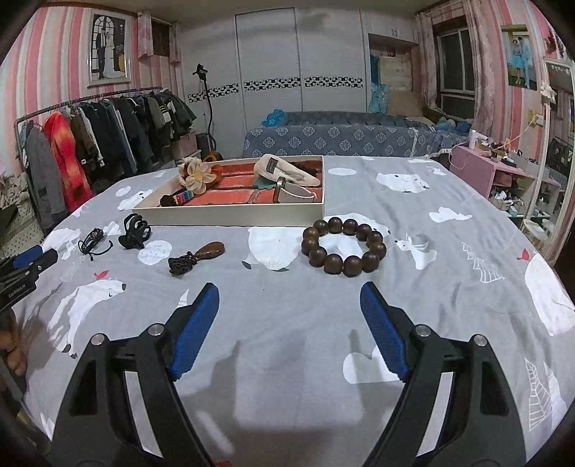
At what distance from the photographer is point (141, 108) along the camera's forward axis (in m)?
1.523

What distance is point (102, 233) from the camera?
0.306m

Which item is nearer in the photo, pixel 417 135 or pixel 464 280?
pixel 464 280

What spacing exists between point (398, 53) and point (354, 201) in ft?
12.891

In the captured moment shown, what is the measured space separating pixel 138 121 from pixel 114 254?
74.01 inches

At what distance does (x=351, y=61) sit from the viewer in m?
2.577

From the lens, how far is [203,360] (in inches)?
5.50

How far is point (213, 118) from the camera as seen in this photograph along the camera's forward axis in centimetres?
318.3

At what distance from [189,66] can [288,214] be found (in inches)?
153.76

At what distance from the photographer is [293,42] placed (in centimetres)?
247.3

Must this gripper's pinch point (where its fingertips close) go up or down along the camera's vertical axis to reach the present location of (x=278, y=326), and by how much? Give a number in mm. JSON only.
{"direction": "down", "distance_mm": 42}

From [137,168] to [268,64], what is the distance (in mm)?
2477

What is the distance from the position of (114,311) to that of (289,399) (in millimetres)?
203

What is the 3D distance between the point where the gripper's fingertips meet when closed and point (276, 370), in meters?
0.064

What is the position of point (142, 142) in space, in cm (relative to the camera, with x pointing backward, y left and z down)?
(-156.4, 129.6, -77.4)

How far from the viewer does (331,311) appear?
17.5 centimetres

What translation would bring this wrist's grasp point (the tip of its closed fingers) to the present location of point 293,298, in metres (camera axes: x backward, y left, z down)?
(-0.063, -0.004, 0.026)

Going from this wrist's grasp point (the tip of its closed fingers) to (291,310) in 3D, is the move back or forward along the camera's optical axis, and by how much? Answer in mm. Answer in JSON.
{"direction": "forward", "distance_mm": 51}

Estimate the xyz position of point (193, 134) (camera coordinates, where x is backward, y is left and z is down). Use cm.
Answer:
(-284.8, 137.5, -137.6)

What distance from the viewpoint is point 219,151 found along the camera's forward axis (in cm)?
345.8

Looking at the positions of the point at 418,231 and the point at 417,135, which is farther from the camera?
the point at 417,135

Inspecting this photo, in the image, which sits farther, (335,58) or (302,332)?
(335,58)

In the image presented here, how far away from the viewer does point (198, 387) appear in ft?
0.393

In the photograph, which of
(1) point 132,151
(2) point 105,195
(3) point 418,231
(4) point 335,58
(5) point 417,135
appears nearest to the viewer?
(3) point 418,231

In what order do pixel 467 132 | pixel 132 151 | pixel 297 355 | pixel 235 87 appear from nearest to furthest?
pixel 297 355
pixel 132 151
pixel 467 132
pixel 235 87

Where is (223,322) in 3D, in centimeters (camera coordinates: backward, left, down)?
(-17.2, 5.4, 8.0)

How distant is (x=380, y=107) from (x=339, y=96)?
27.10 inches
